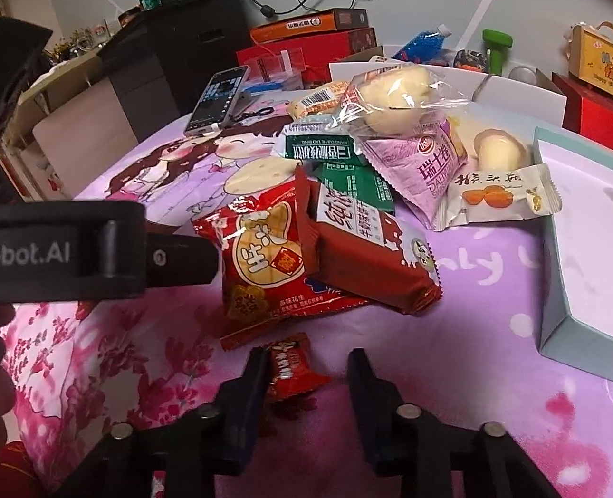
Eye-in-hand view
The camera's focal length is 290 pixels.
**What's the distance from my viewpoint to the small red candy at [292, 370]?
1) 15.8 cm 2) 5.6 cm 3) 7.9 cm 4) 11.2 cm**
4) 11.2 cm

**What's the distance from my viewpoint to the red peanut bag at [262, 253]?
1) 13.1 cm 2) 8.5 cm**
1) 13.1 cm

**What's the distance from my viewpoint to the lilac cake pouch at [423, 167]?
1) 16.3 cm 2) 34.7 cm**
1) 16.3 cm

